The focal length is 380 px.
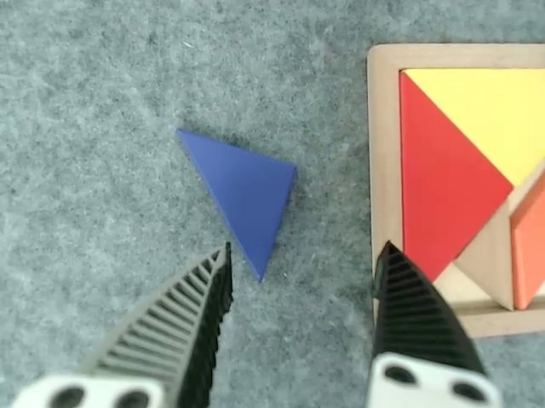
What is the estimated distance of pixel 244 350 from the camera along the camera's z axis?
158 mm

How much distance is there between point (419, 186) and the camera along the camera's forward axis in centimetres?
15.6

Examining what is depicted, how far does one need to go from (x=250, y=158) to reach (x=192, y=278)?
57 millimetres

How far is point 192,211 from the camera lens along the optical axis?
0.507 feet

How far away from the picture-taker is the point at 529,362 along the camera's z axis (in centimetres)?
17.4

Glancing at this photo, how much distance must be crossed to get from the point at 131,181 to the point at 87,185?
17 millimetres

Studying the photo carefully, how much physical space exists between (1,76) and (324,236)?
0.14m

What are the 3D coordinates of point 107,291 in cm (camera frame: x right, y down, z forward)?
(-6.4, 3.4, 15.1)

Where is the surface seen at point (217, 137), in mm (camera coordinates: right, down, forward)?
(-22, -27, 155)

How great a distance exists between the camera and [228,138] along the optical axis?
6.13 inches

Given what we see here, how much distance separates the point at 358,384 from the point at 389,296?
0.279ft

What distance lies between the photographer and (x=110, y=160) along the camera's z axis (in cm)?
15.1

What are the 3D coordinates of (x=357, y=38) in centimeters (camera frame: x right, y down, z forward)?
(3.6, -6.9, 16.1)

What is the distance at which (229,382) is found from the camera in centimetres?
15.8

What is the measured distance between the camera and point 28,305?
0.15m

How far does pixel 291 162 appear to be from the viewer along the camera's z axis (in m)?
0.16

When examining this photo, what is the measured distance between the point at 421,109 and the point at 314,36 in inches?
2.08

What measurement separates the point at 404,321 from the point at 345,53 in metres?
0.12
